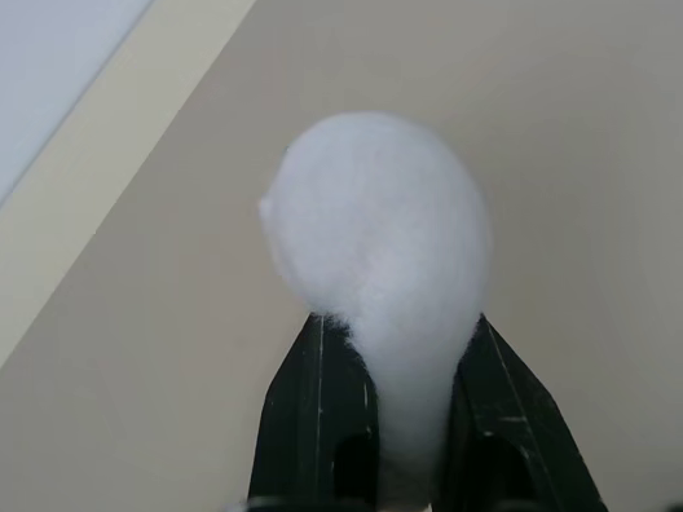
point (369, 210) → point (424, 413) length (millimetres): 28
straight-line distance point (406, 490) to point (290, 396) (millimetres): 23
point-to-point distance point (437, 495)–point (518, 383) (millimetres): 20
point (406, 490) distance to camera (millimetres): 70
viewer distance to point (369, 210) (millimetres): 68
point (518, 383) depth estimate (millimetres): 64
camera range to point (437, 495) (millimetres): 69
